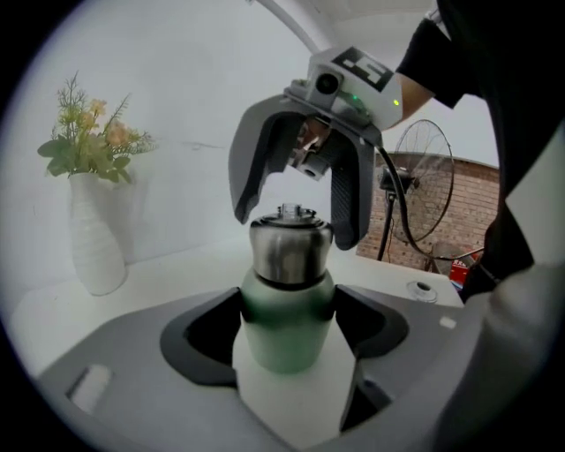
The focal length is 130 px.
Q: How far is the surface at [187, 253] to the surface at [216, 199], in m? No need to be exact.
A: 0.18 meters.
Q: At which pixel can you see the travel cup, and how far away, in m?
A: [287, 322], 0.08 meters
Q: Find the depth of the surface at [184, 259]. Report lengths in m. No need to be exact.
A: 0.28 meters.
